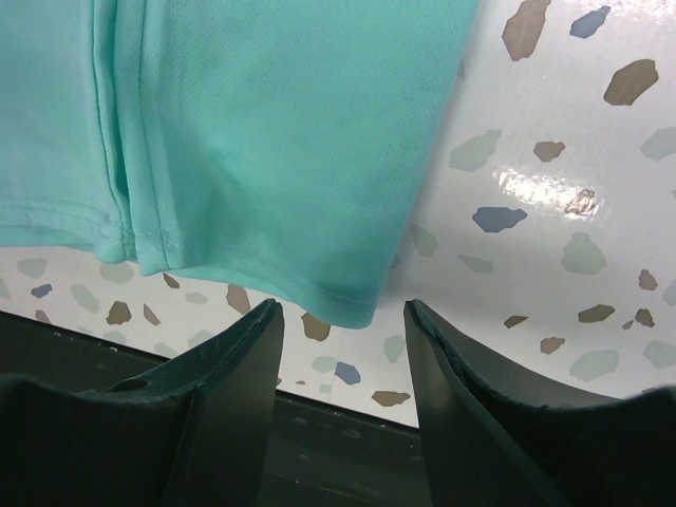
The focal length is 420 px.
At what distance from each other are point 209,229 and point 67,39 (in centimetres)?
9.0

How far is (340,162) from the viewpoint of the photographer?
0.507 ft

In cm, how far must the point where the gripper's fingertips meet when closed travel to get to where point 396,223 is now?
3.9

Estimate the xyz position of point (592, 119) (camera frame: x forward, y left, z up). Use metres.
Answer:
(0.142, -0.085, 0.048)

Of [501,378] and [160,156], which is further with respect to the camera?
[160,156]

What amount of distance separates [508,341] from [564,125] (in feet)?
0.31

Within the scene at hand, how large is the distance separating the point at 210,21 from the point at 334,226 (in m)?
0.09

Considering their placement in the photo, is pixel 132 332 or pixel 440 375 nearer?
pixel 440 375

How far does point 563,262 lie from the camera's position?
6.55 inches

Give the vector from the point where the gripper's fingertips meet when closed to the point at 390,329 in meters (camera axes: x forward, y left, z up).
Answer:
(0.047, -0.022, -0.015)

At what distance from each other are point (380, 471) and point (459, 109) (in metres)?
0.20

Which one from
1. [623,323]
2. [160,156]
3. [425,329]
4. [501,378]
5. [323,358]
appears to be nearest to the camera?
[501,378]

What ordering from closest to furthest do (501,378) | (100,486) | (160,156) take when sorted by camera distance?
(100,486)
(501,378)
(160,156)

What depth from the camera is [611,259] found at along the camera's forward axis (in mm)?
162

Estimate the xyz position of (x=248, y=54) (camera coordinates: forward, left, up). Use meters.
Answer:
(0.151, 0.036, 0.075)

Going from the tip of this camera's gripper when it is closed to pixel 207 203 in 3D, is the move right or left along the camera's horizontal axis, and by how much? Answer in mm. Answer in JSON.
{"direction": "left", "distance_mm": 55}

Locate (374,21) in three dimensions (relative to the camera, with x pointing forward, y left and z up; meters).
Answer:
(0.138, -0.009, 0.080)

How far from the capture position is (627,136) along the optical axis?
14.2 cm

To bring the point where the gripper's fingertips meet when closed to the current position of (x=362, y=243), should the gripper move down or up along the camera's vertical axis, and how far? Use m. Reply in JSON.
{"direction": "up", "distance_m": 0.024}

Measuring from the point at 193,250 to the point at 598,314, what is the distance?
6.58 inches

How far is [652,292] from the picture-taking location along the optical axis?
165 mm

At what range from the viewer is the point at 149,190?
0.15 m

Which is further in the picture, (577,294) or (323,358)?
(323,358)

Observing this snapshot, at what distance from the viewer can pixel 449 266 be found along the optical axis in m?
0.18

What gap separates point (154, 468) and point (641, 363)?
200 millimetres

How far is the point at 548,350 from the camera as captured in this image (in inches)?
7.32

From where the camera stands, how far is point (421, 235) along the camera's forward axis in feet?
0.56
